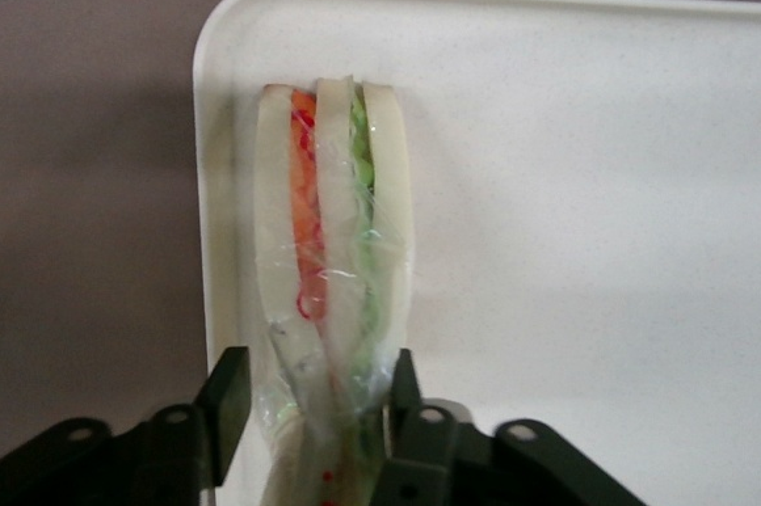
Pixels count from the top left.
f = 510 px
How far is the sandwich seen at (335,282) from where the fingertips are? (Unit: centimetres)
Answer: 4.2 centimetres
